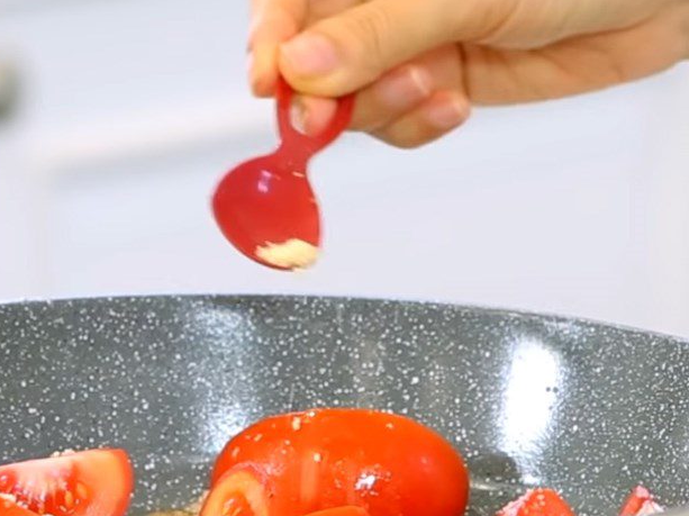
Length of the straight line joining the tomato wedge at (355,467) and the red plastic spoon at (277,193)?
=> 12.3 cm
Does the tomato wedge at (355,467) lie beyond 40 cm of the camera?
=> yes
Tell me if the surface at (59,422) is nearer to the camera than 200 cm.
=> yes
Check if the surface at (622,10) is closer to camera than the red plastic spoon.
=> no
